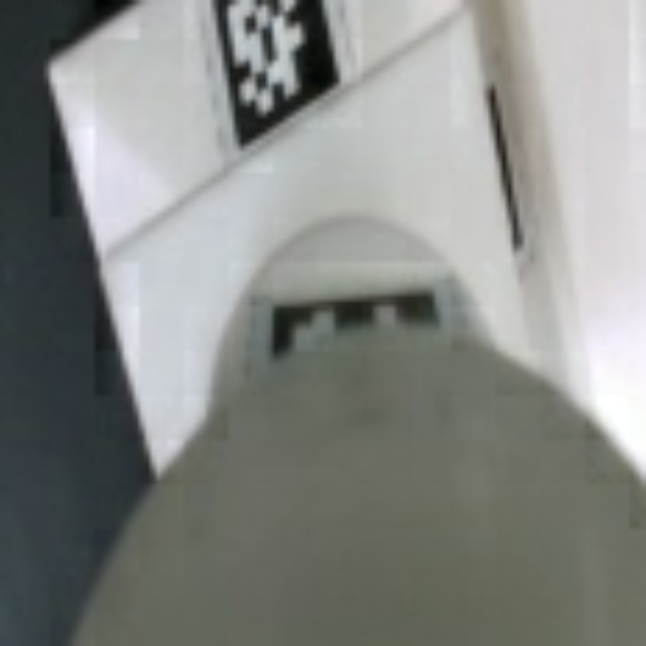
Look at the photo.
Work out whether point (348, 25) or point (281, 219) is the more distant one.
point (348, 25)
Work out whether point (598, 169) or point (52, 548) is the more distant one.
point (52, 548)
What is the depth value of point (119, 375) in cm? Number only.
19.2
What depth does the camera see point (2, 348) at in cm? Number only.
19.0
